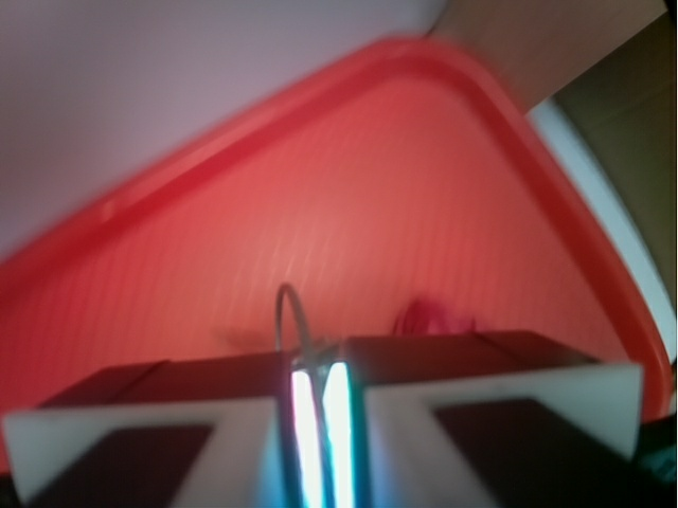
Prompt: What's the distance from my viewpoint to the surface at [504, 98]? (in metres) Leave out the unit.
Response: 0.191

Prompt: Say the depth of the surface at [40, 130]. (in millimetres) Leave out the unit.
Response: 172

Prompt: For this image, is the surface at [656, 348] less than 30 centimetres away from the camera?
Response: Yep.

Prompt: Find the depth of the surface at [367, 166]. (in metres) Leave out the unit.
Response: 0.196

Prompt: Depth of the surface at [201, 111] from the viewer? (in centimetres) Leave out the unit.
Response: 17.9

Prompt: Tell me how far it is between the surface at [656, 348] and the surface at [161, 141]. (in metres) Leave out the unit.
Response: 0.305

